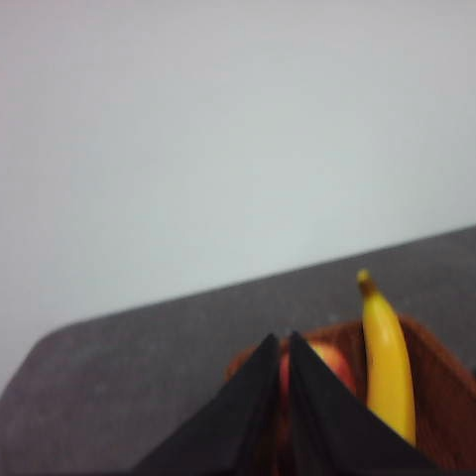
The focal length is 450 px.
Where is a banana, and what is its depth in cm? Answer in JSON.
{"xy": [390, 386], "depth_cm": 37.2}
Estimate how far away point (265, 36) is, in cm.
66.4
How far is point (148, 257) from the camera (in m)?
0.718
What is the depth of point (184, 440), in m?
0.074
